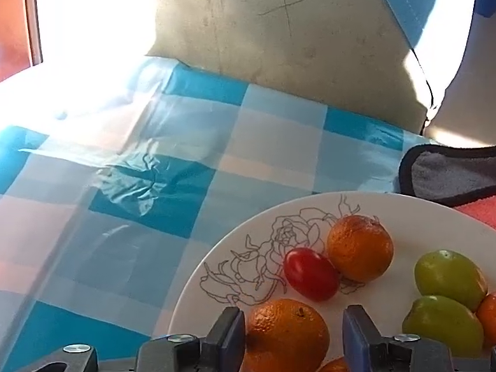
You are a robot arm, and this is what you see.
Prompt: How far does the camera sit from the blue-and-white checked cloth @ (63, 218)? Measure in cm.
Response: 22.0cm from the camera.

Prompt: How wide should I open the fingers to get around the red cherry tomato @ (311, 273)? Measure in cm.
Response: Best guess: 1.9cm.

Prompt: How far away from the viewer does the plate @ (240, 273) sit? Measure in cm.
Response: That's 20.5cm.

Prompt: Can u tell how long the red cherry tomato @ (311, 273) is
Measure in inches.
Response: 1.1in.

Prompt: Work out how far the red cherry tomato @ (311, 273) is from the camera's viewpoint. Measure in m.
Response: Somewhere near 0.204m.

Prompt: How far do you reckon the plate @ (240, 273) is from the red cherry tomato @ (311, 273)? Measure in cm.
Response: The distance is about 3.1cm.

